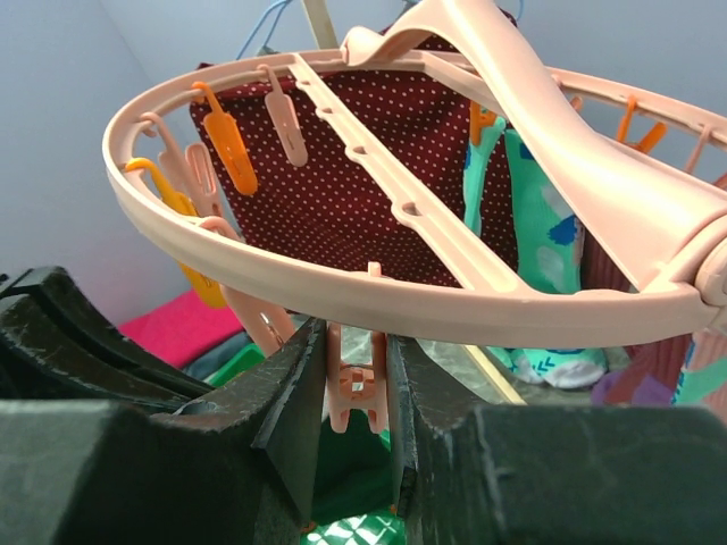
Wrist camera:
What's the distance from my viewpoint to the spot at pixel <276, 430>?
0.074 m.
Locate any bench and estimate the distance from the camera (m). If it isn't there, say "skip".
skip
Where in the image can you see a rim peg? If it isn't there, say "skip".
<357, 391>
